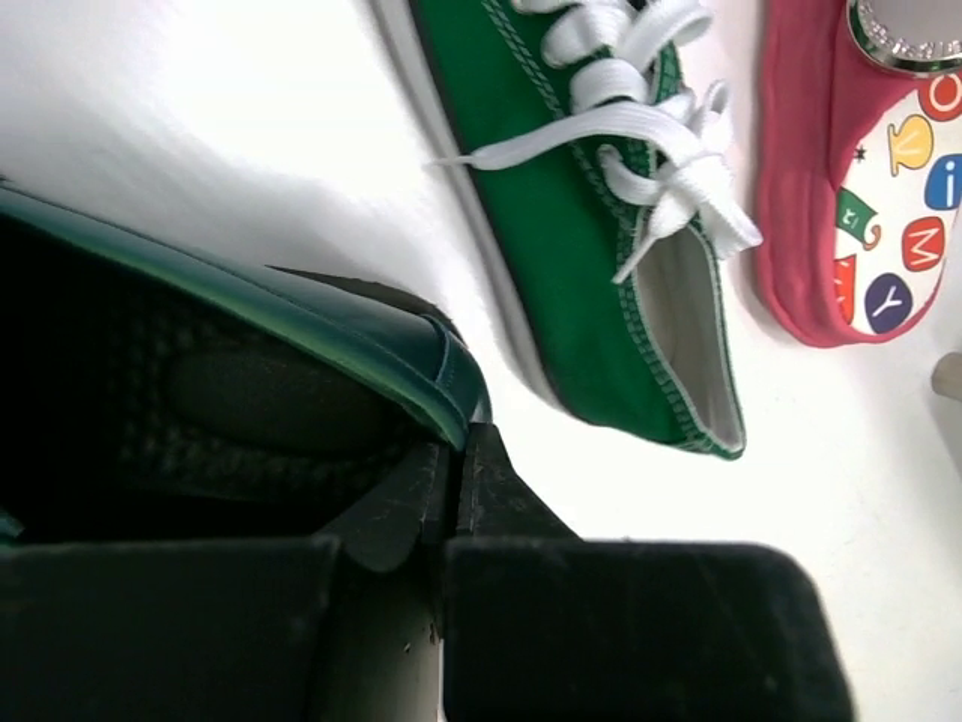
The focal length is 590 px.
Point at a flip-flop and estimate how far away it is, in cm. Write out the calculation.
Position in the image: (860, 179)
Edges: (856, 341), (863, 55)
Span in the image = √((863 − 856)² + (341 − 55)²) = 286 px
Physical span ≈ 11.0 cm
Depth = focal length × physical span ÷ span in the image = 590 × 11.0 ÷ 286 = 22.7 cm
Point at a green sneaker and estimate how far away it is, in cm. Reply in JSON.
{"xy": [565, 124], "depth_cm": 15.8}
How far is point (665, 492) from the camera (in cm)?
28.6
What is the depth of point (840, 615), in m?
0.351
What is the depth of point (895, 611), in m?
0.364
